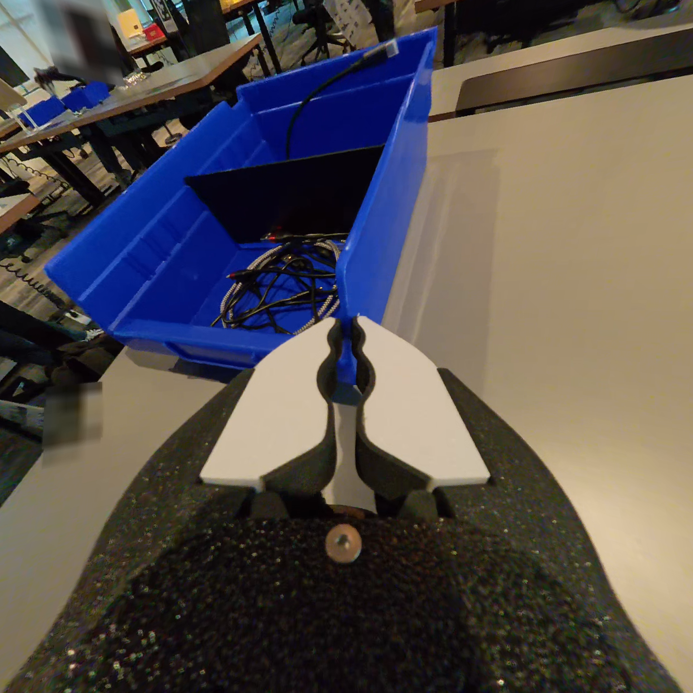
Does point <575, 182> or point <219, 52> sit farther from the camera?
point <219, 52>
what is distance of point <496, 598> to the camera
about 4.4 cm
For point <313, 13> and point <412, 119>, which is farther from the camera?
point <313, 13>
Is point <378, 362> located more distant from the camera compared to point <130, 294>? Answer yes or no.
no
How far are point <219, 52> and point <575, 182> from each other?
about 261.6 cm
